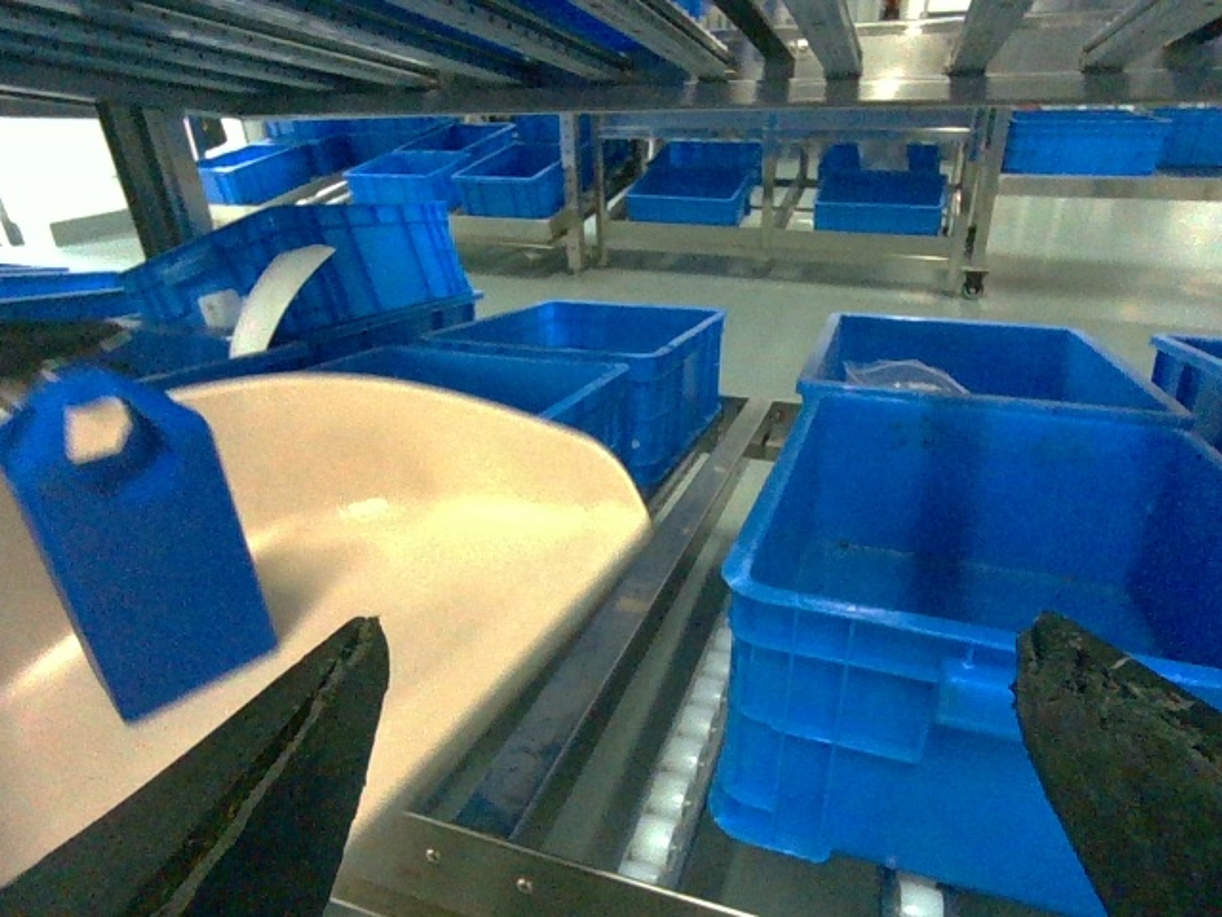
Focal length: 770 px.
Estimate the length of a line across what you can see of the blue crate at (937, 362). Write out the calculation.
Actual size: about 36.7 cm
Opposite edges: (812, 354), (1138, 377)
Size in the image = sqrt((1138 - 812)^2 + (377 - 354)^2) = 327 px
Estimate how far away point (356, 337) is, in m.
1.022
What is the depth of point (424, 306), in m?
1.188
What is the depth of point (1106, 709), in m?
0.082
